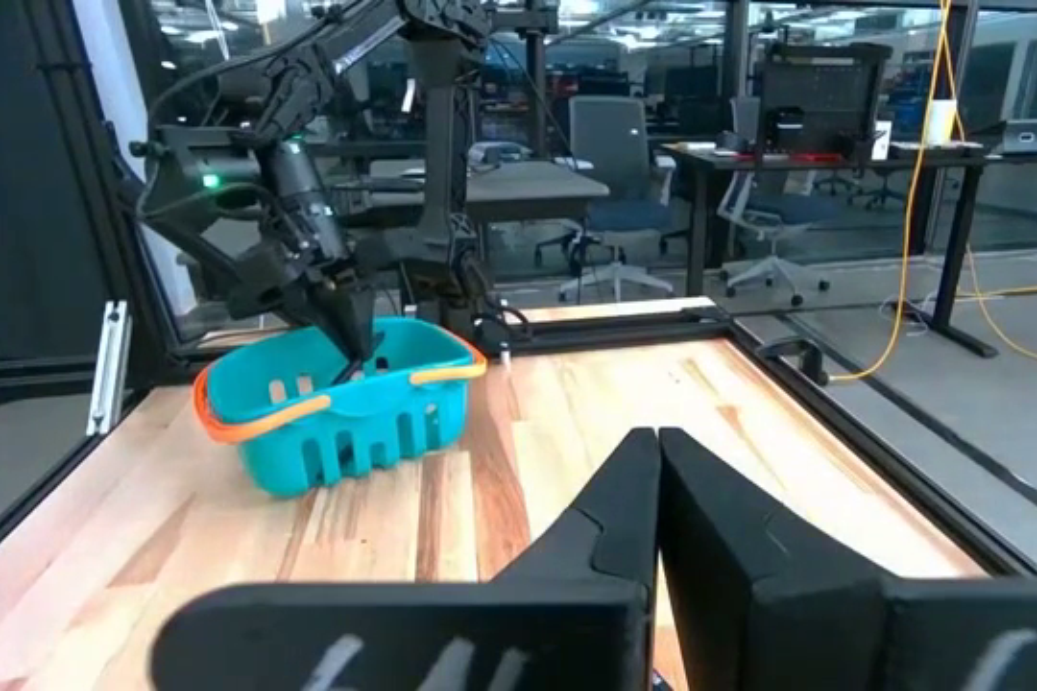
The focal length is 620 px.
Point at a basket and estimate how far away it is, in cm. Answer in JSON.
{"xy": [312, 432], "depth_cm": 50.0}
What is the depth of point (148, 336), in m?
0.705
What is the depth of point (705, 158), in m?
2.564
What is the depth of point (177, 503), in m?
0.523
